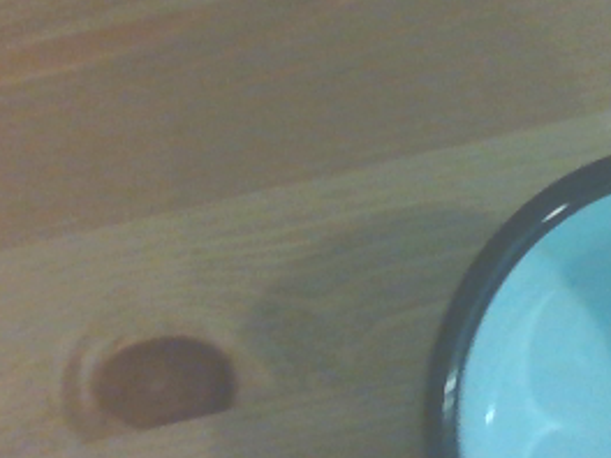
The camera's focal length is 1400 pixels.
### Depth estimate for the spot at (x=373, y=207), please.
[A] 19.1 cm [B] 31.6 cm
[B]

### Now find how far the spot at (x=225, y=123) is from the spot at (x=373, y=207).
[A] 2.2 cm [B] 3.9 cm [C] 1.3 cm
[B]

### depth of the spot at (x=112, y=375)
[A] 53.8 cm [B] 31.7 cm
[B]

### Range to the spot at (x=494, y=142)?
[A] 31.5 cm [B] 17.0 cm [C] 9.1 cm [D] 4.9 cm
[A]

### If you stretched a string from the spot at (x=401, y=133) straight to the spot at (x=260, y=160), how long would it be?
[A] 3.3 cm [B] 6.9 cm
[A]

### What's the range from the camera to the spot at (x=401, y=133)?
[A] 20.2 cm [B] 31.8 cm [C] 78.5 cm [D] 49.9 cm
[B]

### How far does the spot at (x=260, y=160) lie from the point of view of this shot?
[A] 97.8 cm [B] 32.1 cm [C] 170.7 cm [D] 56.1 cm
[B]

